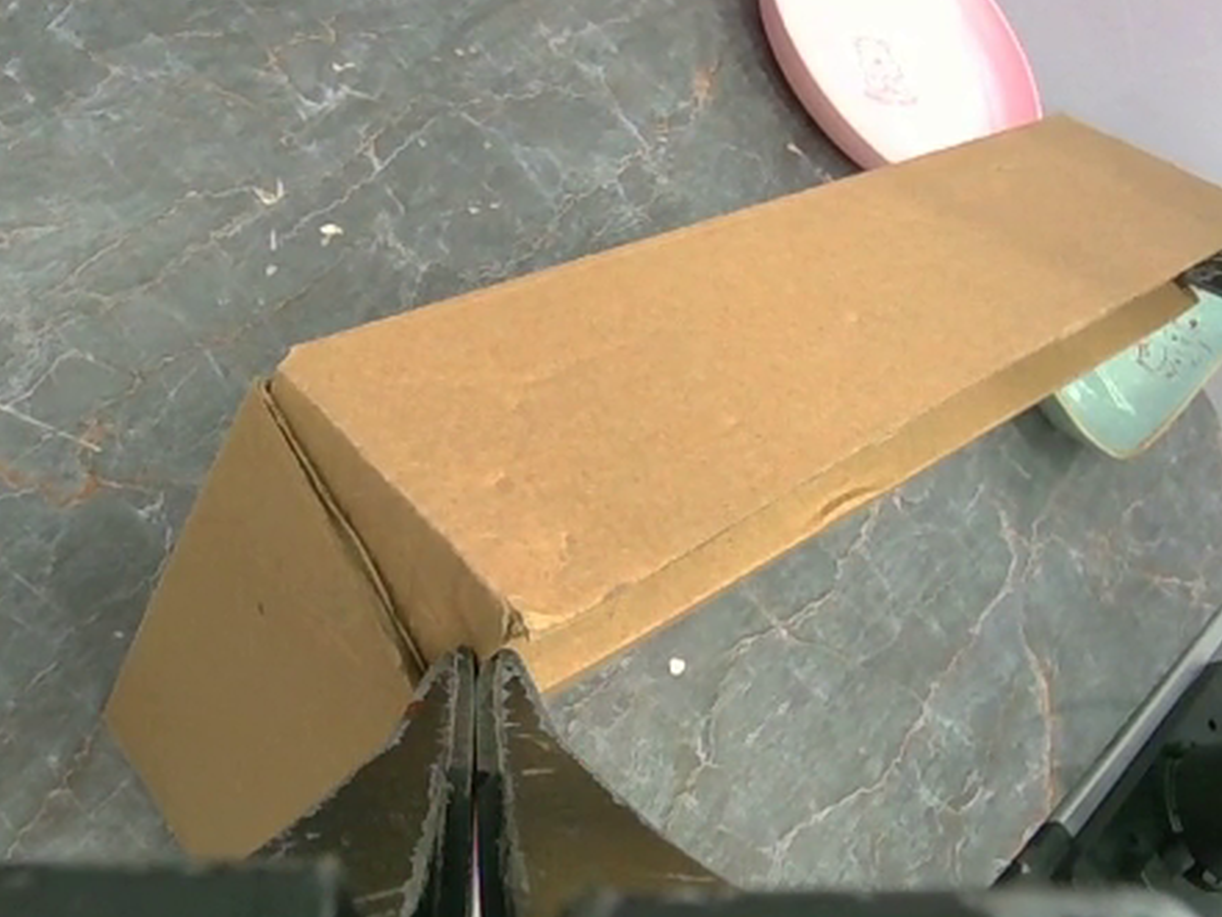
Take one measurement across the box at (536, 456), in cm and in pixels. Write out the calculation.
Real size ≈ 29.4 cm
Edges: (117, 685), (1115, 142)
Apparent size = √((1115 − 117)² + (685 − 142)²) = 1136 px
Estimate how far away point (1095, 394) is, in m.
0.562
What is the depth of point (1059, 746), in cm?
49.1
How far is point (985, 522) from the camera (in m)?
0.515
